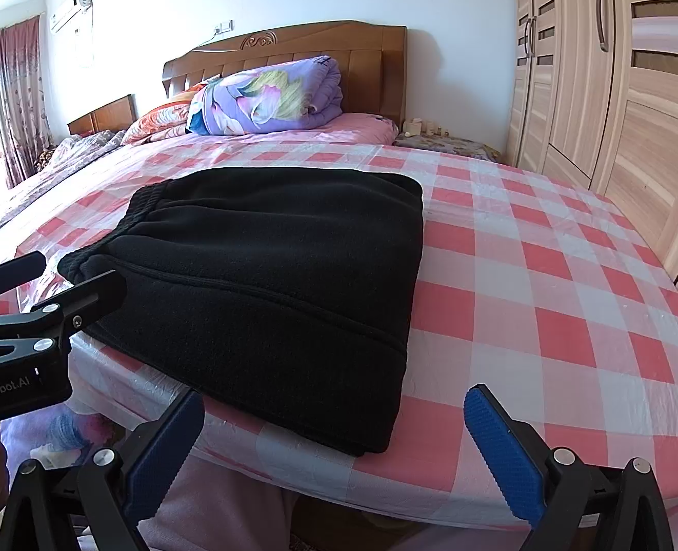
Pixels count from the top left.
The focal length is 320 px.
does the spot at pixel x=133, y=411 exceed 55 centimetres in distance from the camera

Nope.

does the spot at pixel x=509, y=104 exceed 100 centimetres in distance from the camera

Yep.

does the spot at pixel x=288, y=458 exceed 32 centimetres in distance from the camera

Nope.

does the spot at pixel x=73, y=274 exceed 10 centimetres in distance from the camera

Yep.

